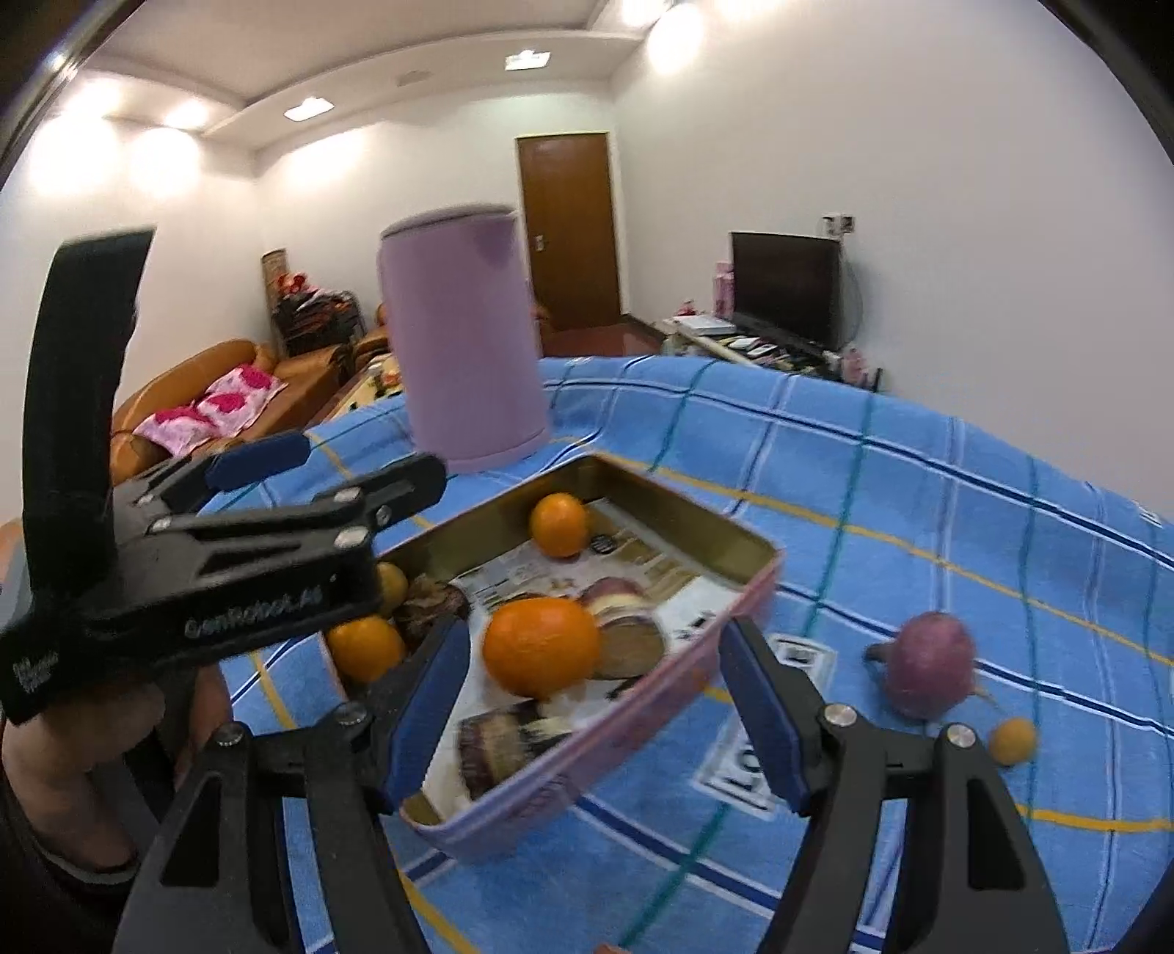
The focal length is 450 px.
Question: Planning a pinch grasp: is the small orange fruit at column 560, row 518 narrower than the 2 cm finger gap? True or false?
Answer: False

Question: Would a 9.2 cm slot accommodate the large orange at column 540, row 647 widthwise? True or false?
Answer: True

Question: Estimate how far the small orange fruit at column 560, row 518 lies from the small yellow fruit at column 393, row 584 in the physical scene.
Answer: Roughly 10.4 cm

